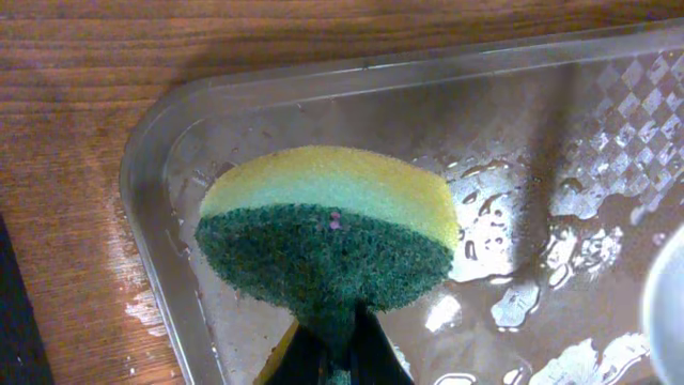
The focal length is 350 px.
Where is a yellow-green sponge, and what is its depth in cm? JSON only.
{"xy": [332, 235], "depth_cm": 6.7}
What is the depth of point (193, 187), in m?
0.165
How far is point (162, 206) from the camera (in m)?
0.162
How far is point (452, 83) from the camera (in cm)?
17.9
